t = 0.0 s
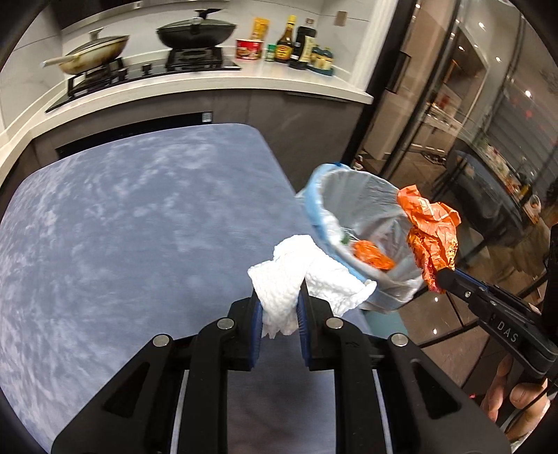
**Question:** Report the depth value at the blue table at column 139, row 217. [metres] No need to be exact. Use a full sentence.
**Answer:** Along the camera's viewing axis, the blue table at column 139, row 217 is 0.24m out.

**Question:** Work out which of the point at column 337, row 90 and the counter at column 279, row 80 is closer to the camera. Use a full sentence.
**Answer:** Between the point at column 337, row 90 and the counter at column 279, row 80, the one more in the foreground is the counter at column 279, row 80.

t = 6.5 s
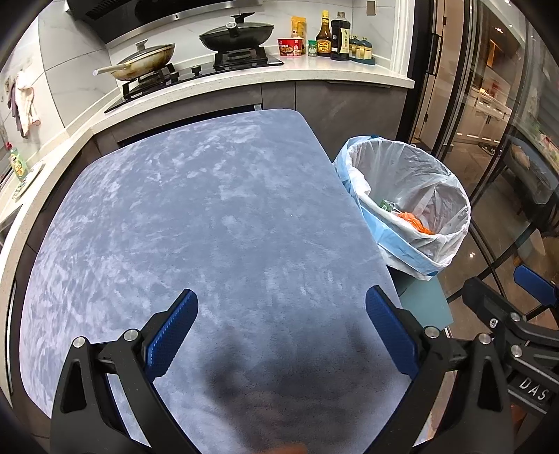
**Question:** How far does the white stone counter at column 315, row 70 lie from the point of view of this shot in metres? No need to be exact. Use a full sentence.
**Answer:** Looking through the camera, the white stone counter at column 315, row 70 is about 0.58m away.

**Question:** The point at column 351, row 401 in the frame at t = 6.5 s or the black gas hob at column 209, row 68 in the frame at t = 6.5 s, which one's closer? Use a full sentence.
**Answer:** Weighing the black gas hob at column 209, row 68 in the frame at t = 6.5 s against the point at column 351, row 401 in the frame at t = 6.5 s for camera distance, the nearer is the point at column 351, row 401 in the frame at t = 6.5 s.

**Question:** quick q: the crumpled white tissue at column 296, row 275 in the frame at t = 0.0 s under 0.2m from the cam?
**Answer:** Yes.

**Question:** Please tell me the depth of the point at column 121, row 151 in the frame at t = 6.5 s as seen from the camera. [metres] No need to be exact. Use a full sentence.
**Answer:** Relative to the camera, the point at column 121, row 151 in the frame at t = 6.5 s sits at a depth of 0.45m.

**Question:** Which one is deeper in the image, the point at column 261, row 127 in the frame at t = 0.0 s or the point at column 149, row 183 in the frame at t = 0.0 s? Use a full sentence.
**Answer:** When the point at column 149, row 183 in the frame at t = 0.0 s and the point at column 261, row 127 in the frame at t = 0.0 s are compared by camera distance, the farther is the point at column 261, row 127 in the frame at t = 0.0 s.

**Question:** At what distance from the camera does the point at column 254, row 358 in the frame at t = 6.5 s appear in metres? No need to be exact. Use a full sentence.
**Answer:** The distance from the camera to the point at column 254, row 358 in the frame at t = 6.5 s is 0.17m.

